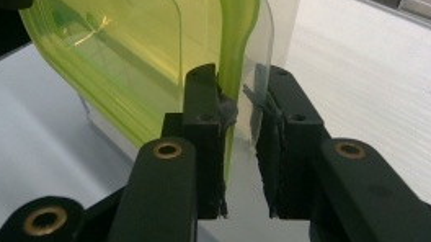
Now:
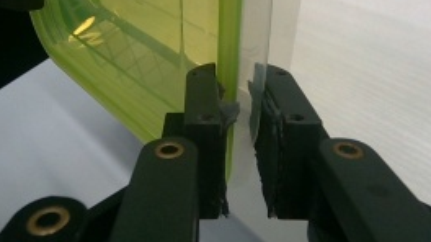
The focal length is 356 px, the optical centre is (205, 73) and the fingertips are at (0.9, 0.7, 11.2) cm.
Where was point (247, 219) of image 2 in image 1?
[223, 230]
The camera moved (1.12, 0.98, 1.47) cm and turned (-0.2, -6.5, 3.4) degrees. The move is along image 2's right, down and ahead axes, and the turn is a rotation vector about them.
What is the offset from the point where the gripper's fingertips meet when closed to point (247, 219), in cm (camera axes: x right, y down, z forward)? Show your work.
Same point in image 1: (223, 230)
Lens distortion: too large to triangulate
Estimated depth ≈ 31.8 cm
Right of the camera ≈ 3.8 cm
Down from the camera ≈ 13.2 cm
From the fingertips = (right, down, depth) − fingertips = (3.8, 13.2, 31.8) − (0.9, 0.7, 11.2) = (2.9, 12.5, 20.6) cm
Is that point where the fingertips would close? no
